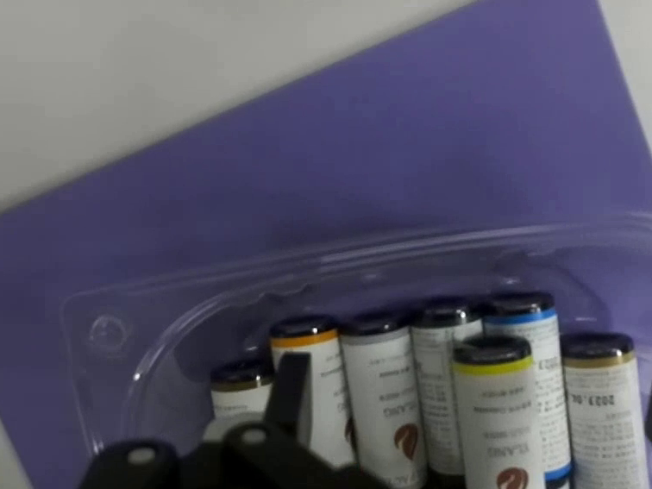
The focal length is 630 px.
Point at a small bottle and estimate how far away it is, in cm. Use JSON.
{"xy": [494, 365], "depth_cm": 18.4}
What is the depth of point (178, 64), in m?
0.22
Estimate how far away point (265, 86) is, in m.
0.22
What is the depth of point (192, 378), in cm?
24.0
